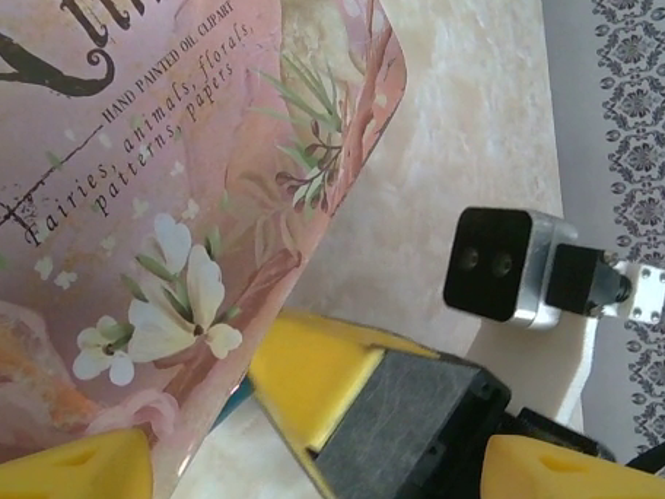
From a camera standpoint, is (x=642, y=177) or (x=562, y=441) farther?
(x=642, y=177)

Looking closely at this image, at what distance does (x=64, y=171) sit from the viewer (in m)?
0.097

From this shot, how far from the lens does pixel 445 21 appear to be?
16.77 inches

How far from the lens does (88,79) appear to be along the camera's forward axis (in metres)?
0.102

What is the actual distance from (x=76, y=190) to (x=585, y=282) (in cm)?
15.7

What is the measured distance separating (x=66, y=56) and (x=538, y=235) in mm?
157

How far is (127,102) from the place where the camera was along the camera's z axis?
0.108 meters

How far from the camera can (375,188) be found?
33.2 centimetres

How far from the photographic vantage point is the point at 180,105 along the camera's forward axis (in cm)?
11.8

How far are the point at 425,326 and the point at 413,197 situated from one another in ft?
0.268

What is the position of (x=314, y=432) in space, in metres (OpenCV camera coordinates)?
(-0.005, 0.049, 0.152)

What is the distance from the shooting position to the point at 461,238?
226mm

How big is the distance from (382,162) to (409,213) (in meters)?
0.039

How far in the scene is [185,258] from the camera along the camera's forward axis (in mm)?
116

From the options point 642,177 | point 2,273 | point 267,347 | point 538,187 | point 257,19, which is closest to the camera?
point 2,273

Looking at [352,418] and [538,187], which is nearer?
[352,418]

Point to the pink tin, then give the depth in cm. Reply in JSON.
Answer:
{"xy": [73, 162], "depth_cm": 9.8}

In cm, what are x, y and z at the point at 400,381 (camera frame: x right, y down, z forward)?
(1.9, 3.7, 16.1)
